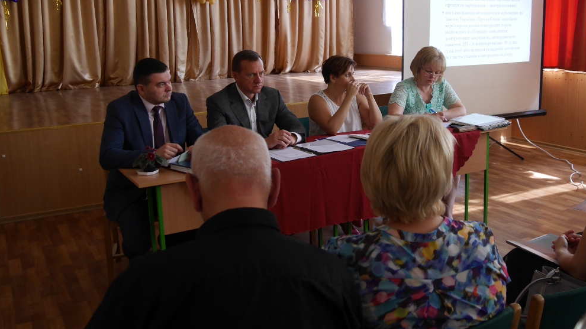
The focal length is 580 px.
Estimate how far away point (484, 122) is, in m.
3.883
